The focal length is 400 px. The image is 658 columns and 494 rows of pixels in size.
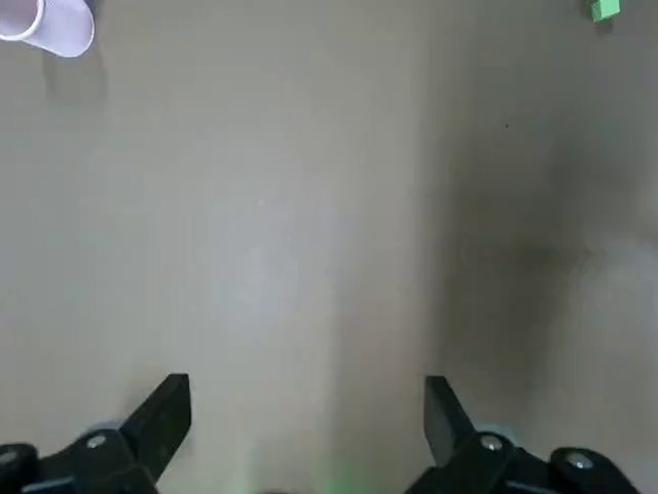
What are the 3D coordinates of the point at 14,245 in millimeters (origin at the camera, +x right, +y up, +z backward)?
(-496, 11, -621)

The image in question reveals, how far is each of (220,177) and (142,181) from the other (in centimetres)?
11.9

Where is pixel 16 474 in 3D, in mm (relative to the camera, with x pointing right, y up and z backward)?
(-70, -50, -89)

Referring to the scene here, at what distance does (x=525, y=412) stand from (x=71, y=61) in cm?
85.0

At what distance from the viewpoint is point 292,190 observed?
57.1 cm

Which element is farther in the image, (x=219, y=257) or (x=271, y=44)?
(x=219, y=257)

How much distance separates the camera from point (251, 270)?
60.3cm

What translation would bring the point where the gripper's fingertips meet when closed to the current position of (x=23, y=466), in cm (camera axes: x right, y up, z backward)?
(-6.2, 0.2, 6.5)

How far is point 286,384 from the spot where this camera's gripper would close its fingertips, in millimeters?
517

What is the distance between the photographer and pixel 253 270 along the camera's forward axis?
0.602 m

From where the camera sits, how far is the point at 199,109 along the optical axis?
1.817ft

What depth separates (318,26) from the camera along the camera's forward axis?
0.519 meters

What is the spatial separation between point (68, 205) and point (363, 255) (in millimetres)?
452

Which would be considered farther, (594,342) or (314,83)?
(594,342)

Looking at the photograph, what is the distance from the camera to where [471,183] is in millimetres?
550

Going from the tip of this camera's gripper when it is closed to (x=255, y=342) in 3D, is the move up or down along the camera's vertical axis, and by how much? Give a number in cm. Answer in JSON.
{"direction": "down", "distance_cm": 9.1}

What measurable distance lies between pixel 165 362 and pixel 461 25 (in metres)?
0.659

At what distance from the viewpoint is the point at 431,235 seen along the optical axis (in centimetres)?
57.1

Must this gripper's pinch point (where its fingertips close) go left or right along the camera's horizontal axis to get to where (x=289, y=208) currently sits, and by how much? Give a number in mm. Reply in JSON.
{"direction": "left", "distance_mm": 51}

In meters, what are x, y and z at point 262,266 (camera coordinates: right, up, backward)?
(-0.102, -0.020, -0.600)

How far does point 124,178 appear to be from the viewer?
58.4cm

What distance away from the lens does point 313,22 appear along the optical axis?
0.518m

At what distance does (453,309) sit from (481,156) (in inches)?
8.74

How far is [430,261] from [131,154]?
1.513 feet

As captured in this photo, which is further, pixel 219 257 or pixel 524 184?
pixel 219 257
